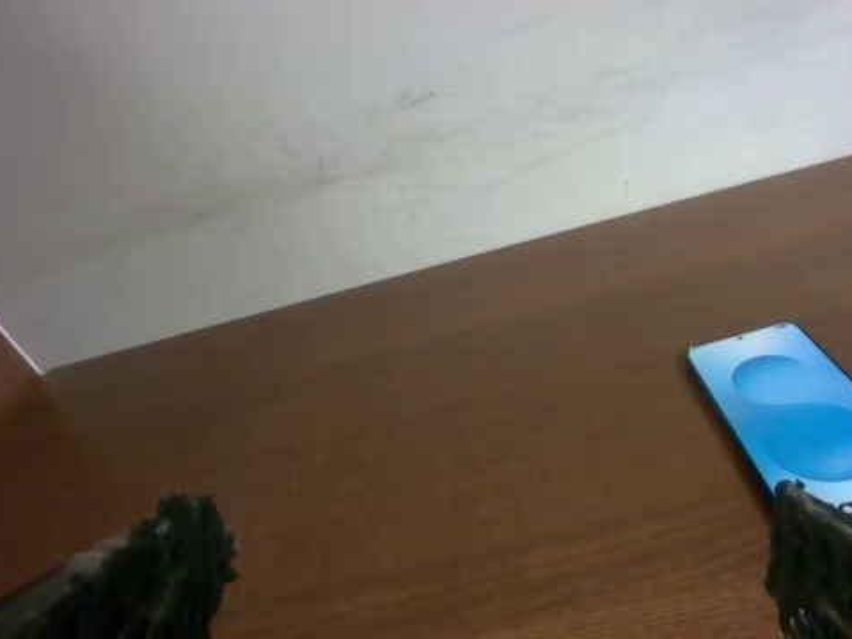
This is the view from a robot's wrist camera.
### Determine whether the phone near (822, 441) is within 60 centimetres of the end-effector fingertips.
yes

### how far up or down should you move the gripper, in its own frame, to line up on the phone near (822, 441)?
down: 11.1 centimetres

